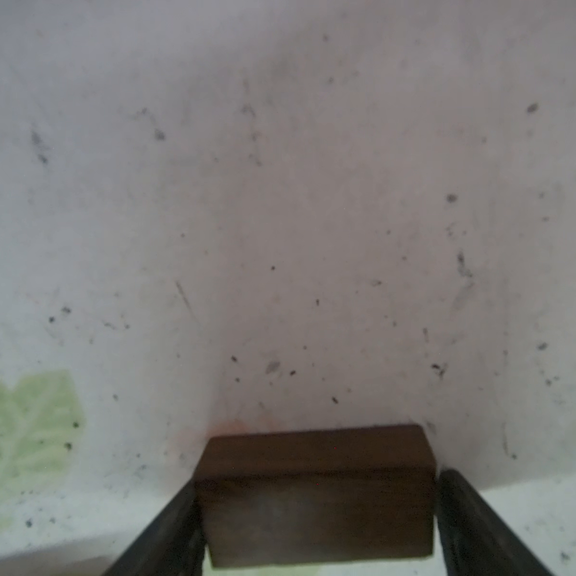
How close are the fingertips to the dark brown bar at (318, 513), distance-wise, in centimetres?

It measures 1.3 centimeters.

